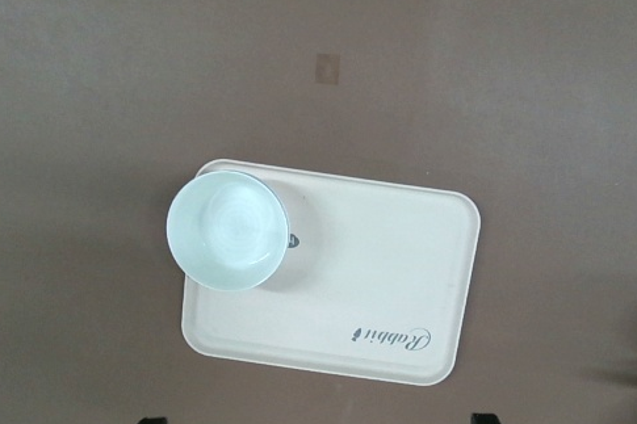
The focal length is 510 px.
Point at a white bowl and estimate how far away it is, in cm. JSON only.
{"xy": [226, 219], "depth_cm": 53.2}
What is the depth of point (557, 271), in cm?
55.8
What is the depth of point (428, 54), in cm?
52.1
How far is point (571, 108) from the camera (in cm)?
52.7
